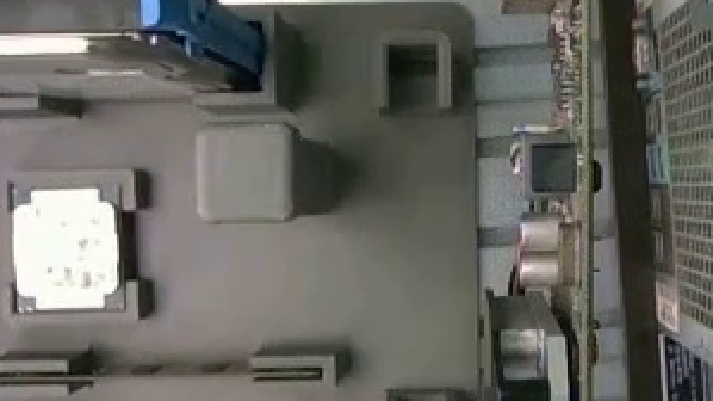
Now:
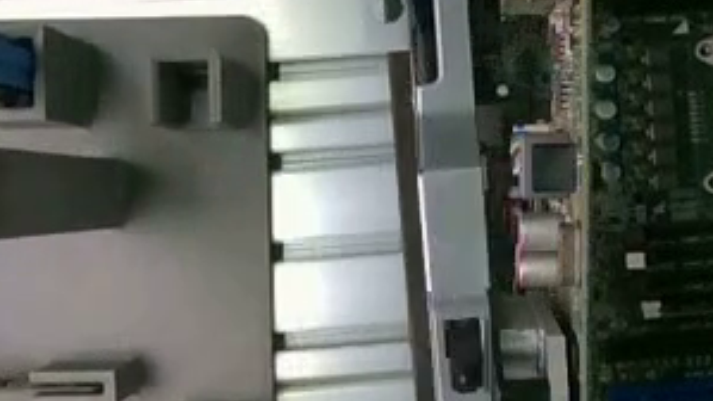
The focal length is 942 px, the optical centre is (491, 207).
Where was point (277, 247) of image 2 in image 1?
[482, 232]
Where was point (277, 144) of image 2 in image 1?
[481, 130]
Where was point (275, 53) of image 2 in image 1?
[478, 40]
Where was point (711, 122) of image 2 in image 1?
out of view
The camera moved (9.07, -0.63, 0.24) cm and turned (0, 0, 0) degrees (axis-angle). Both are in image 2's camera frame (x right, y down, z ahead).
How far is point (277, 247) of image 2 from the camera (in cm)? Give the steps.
Same point in image 1: (482, 232)
Lens distortion: small
Corrected for the turn = (482, 232) rotated by (0, 0, 0) degrees = (482, 232)
Disparity in x = 482 − 277 = 205 px
Pixels from centre = 482 − 491 = -9 px
Depth = (focal length × move right − pixels from centre × move ahead) / disparity = (942 × 9.07 − (-9) × 0.24) / 205 = (8543.94 − (-2.16)) / 205 = 8546.1 / 205 = 41.7 cm
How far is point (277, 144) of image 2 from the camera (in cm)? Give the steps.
Same point in image 1: (481, 130)
Lens distortion: small
Corrected for the turn = (481, 130) rotated by (0, 0, 0) degrees = (481, 130)
Disparity in x = 481 − 277 = 204 px
Pixels from centre = 481 − 491 = -10 px
Depth = (focal length × move right − pixels from centre × move ahead) / disparity = (942 × 9.07 − (-10) × 0.24) / 204 = (8543.94 − (-2.4)) / 204 = 8546.34 / 204 = 41.9 cm
